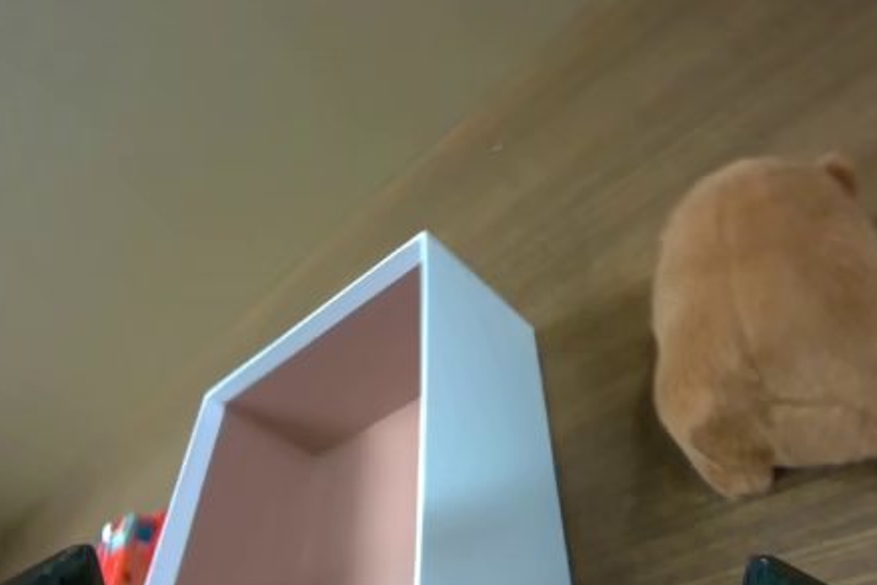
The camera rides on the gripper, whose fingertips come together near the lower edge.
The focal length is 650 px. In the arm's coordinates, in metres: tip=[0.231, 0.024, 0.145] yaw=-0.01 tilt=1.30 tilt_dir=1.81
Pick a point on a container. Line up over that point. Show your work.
Container: pixel (323, 515)
Spot straight below the gripper: below the image
Gap right in the image ≈ -0.231 m
Gap up in the image ≈ 0.165 m
Image right, in the arm's axes = (cos(yaw), sin(yaw)) = (cos(-0.01), sin(-0.01)) = (1.000, -0.010)
Image up, in the arm's axes = (-sin(yaw), cos(yaw)) = (0.010, 1.000)
Move = gap right · image right + gap up · image up = -0.231 · (1.000, -0.010) + 0.165 · (0.010, 1.000) = (-0.229, 0.167) m
Target = tip + move = (0.231, 0.024) + (-0.229, 0.167) = (0.002, 0.191) m
Distance to move = √((-0.229)² + 0.167²) = 0.283 m
Lined up already (within 0.02 m)? 0.283 ≥ 0.02, so no
